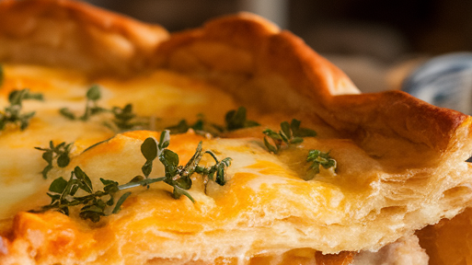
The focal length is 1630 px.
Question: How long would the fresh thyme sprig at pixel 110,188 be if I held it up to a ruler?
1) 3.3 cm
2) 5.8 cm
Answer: 2

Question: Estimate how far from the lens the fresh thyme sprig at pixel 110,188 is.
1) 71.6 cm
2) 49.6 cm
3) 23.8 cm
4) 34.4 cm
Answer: 2

